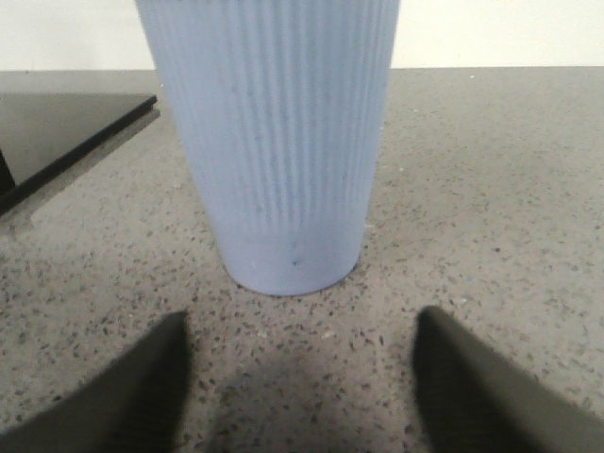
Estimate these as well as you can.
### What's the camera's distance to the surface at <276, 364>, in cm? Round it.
It's 14 centimeters away.

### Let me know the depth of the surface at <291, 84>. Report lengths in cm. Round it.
The camera is 11 centimeters from the surface at <291, 84>.

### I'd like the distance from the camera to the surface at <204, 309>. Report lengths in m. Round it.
Estimated at 0.17 meters.

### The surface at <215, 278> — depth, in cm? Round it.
Looks like 18 centimeters.

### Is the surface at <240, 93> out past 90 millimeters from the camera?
Yes

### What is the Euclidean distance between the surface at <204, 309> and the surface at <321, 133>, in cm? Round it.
8 centimeters

